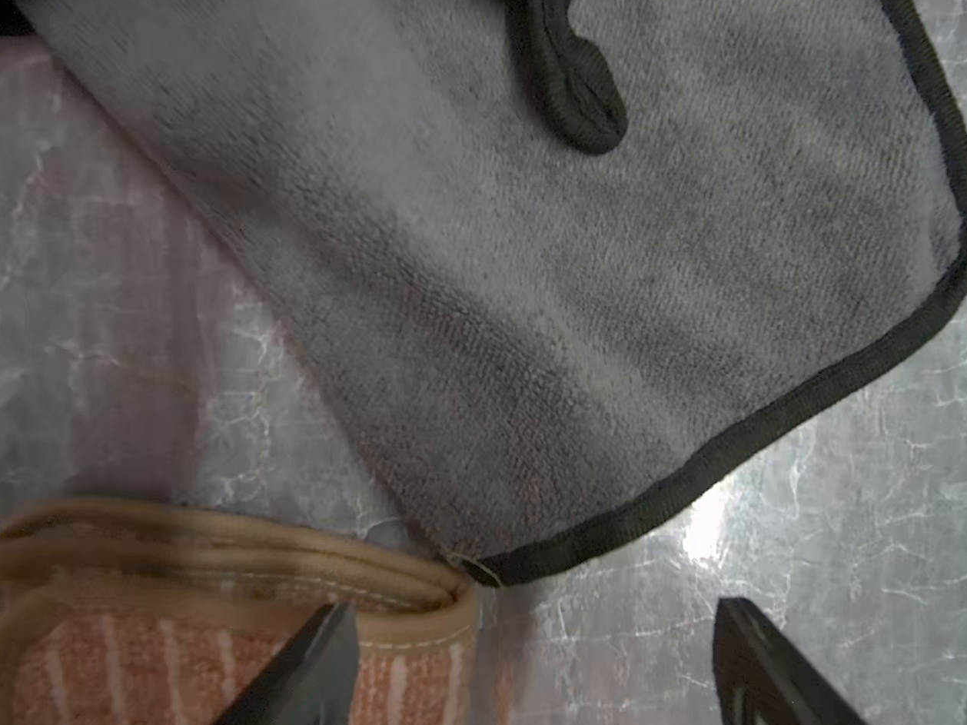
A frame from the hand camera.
**Give the straight-line distance between the brown striped cloth at (81, 641) and the tool tip. Answer in inches. Number only.**
4.2

